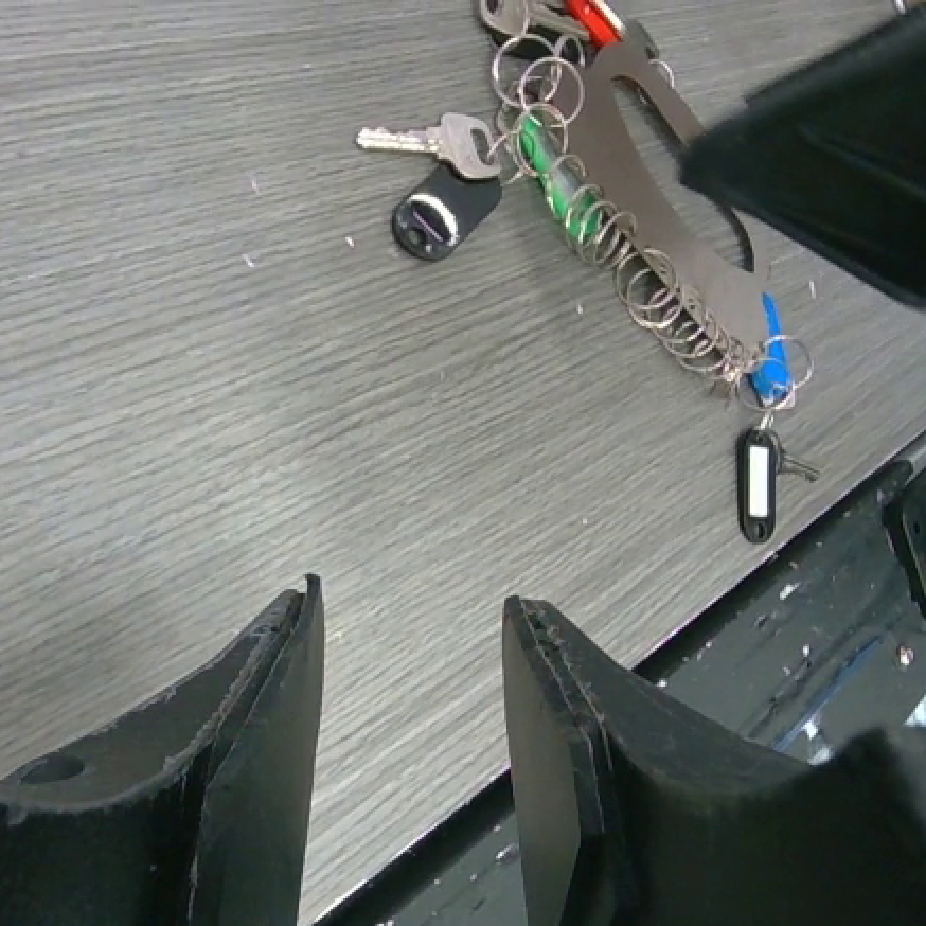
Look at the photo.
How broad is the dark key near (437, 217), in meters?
0.022 m.
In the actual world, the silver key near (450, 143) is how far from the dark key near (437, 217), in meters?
0.030 m.
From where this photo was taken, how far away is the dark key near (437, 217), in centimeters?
26.7 cm.
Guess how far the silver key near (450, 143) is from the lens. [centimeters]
27.6 cm.
